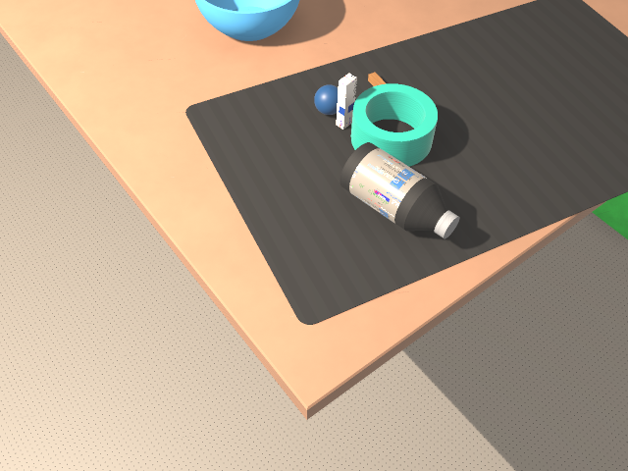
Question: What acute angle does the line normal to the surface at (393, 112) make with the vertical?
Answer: 90 degrees

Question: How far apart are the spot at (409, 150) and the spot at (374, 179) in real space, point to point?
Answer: 92 mm

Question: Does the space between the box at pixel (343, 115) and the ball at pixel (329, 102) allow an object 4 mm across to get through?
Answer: yes

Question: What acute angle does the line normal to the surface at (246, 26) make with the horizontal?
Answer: 16 degrees

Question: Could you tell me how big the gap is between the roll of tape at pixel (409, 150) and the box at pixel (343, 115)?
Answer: 5 mm

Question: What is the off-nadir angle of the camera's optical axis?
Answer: 37 degrees

